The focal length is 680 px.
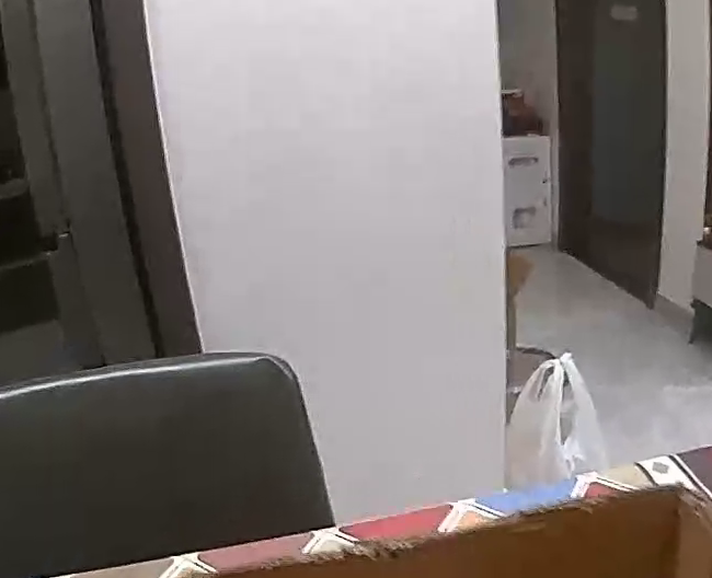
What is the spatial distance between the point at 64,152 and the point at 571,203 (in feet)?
8.635

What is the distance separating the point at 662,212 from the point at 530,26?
1388 millimetres

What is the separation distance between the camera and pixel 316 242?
3.957 feet

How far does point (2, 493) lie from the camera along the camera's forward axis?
52.7cm

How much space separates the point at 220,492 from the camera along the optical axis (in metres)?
0.539

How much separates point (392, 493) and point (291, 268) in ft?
1.827

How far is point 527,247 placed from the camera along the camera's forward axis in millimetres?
3486

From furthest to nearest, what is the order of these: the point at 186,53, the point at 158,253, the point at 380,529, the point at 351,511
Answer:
the point at 351,511 → the point at 158,253 → the point at 186,53 → the point at 380,529

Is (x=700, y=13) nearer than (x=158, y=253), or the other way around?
(x=158, y=253)

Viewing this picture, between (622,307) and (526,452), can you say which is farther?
(622,307)

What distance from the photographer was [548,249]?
11.344 feet

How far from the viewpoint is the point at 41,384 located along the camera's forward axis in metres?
0.555

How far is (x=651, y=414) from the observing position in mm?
1873

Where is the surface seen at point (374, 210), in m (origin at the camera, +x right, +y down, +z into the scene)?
(0.031, -0.142, 1.208)

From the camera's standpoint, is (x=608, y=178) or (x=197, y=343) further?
(x=608, y=178)

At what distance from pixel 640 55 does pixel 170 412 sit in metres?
2.611

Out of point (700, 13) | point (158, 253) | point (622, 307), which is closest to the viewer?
point (158, 253)

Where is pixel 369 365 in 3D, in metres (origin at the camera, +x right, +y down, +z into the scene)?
(0.026, 0.148, 1.304)

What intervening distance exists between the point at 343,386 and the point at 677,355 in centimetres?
147.4

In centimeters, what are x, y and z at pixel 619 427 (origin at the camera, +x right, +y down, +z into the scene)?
(76.8, 38.1, 182.7)

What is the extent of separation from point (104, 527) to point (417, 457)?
3.126ft

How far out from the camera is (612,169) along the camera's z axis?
291.5 centimetres

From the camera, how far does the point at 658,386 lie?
6.619ft
